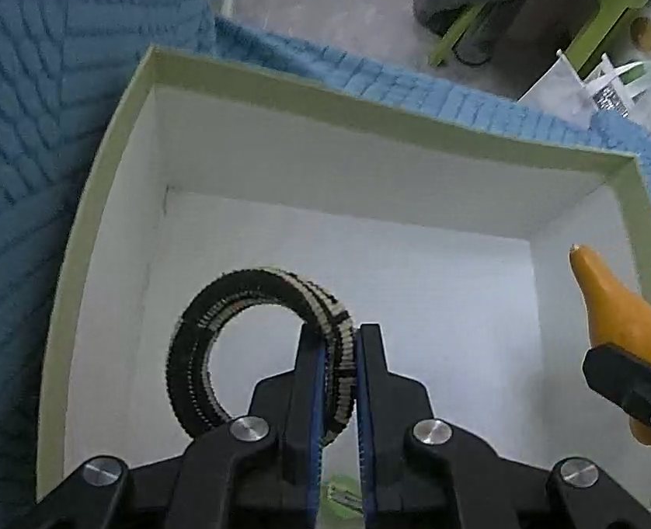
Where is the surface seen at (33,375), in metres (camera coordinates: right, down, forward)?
(-0.091, 0.037, 0.127)

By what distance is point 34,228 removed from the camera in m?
0.127

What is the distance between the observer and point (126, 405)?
204 millimetres

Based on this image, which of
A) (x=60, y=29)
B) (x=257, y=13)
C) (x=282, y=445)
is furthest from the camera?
(x=257, y=13)

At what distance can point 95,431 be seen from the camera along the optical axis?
0.506 feet

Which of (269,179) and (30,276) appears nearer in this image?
(30,276)

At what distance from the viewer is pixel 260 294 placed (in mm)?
123

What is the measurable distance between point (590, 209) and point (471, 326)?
9.7 centimetres

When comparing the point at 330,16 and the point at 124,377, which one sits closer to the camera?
the point at 124,377

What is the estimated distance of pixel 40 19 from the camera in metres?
0.105

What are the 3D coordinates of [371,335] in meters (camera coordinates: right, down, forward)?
(0.011, 0.017, 0.114)

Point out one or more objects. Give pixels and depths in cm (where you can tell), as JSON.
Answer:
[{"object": "open pale green box", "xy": [343, 108], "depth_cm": 18.4}, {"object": "black-and-cream beaded bracelet", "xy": [219, 316]}]

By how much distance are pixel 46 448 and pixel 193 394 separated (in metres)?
0.046

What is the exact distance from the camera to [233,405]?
22.2cm

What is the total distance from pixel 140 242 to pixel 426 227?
6.51 inches

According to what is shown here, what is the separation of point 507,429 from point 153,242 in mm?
222

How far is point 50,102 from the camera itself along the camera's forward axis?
0.124 m

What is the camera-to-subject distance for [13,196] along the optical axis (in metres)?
0.113
